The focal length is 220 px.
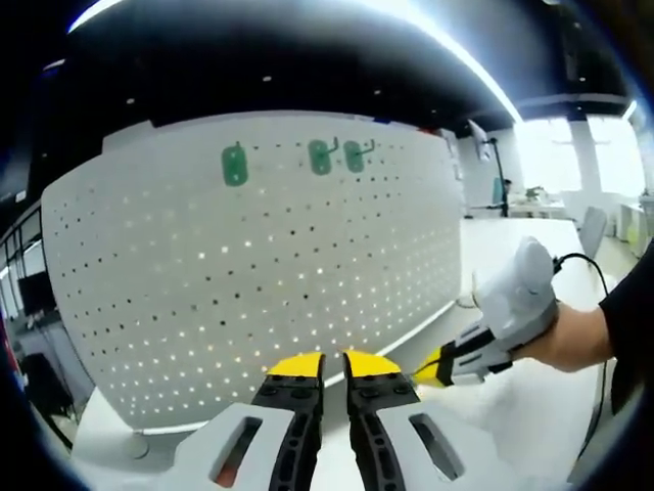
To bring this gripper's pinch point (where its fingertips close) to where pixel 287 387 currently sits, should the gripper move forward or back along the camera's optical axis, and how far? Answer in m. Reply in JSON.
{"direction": "back", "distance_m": 0.054}

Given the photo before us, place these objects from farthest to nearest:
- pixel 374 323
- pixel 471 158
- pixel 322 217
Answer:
pixel 471 158
pixel 374 323
pixel 322 217

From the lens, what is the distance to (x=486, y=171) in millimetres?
3279

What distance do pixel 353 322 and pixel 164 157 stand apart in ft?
1.038

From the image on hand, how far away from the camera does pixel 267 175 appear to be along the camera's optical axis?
22.2cm

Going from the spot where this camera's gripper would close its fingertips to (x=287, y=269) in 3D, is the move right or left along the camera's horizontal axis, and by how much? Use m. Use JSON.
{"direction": "left", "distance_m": 0.046}

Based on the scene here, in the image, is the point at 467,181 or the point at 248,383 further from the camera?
the point at 467,181

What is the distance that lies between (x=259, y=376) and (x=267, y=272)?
0.455 feet

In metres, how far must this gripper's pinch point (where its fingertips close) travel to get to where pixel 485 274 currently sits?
0.131

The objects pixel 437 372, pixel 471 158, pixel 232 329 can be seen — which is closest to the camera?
pixel 437 372

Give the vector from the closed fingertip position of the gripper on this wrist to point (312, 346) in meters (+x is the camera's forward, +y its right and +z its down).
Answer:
(0.143, -0.021, 0.076)

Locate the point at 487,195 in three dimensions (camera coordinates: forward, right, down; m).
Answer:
(3.359, 3.106, -1.061)

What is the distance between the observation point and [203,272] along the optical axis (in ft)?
0.649

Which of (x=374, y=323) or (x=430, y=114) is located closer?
(x=374, y=323)

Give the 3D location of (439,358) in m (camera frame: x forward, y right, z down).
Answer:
(0.200, 0.123, 0.122)

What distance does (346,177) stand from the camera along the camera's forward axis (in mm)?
270

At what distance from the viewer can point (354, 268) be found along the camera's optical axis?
288 mm

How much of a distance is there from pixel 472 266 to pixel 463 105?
166.78 inches

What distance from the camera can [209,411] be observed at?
199mm

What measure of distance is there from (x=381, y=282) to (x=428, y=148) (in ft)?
0.886

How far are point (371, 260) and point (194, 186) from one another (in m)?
0.242

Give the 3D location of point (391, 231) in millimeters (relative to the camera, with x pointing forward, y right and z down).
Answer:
(316, 92, -27)

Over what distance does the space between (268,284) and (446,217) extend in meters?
0.356

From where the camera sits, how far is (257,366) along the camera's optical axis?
0.231 metres

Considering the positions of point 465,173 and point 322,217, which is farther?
point 465,173

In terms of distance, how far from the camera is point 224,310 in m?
0.211

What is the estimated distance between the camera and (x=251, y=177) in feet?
0.701
